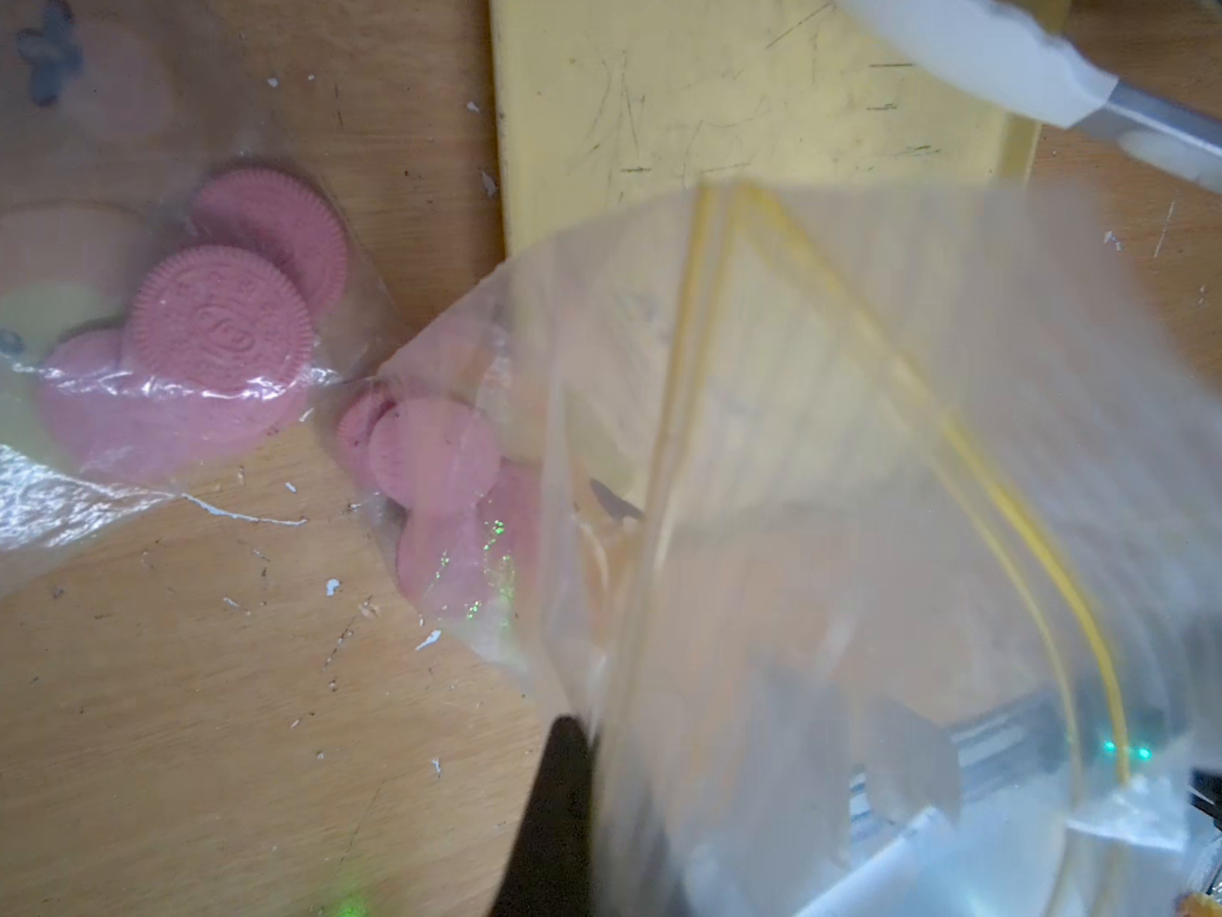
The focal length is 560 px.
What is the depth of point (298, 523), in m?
0.20
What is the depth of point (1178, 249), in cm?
30.9
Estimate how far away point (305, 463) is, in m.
0.19
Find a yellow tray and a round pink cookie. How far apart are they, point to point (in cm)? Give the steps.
Yellow tray: pixel (685, 64), depth ≈ 18.7 cm
Round pink cookie: pixel (254, 209), depth ≈ 16.3 cm
Gap across the image ≈ 14.2 cm
Depth gap = 18.7 - 16.3 = 2.4 cm
Total distance = √(gap across the image² + depth gap²) = √(14.2² + 2.4²) = 14.4 cm
